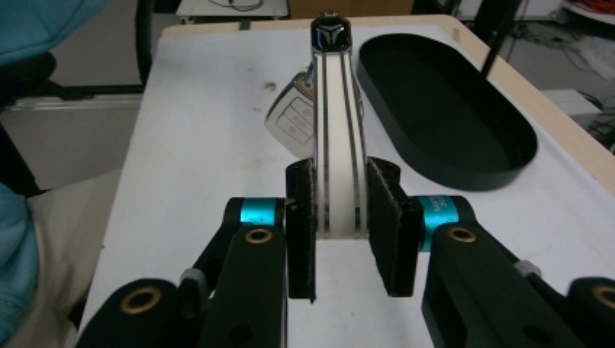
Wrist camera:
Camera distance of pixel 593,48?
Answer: The camera is 1995 millimeters from pixel 593,48.
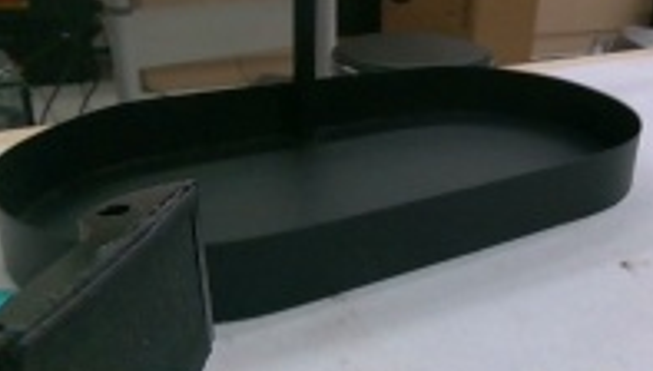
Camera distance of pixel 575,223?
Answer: The camera is 304 millimeters from pixel 575,223.
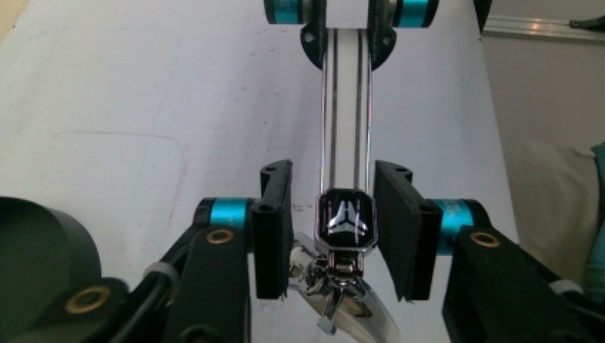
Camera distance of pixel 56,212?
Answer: The camera is 229 millimeters from pixel 56,212.
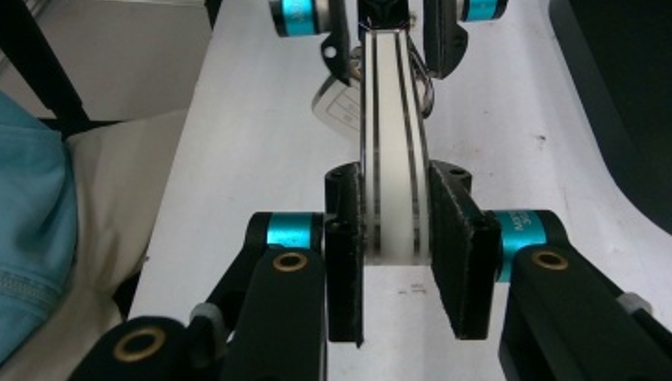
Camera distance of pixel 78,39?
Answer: The camera is 1257 millimeters from pixel 78,39.
